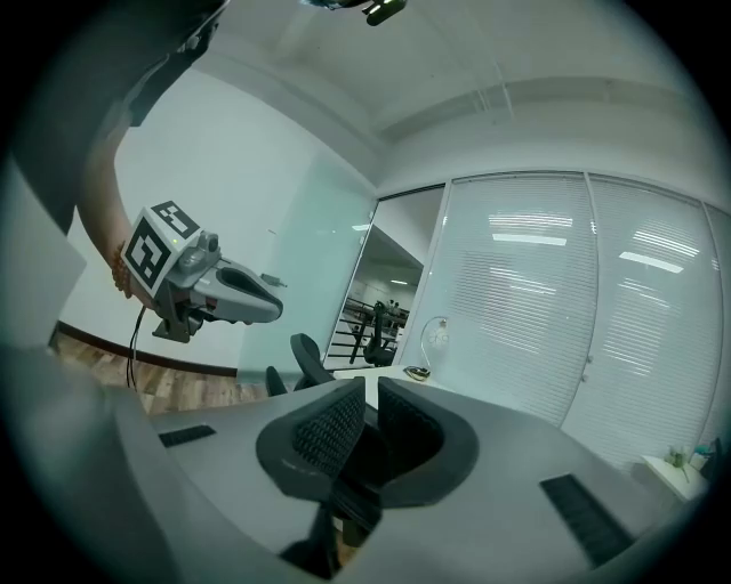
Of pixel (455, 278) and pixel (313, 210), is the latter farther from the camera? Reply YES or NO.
YES
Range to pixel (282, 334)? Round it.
5 feet
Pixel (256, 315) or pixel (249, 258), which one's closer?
Pixel (256, 315)
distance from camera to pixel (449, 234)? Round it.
4 feet
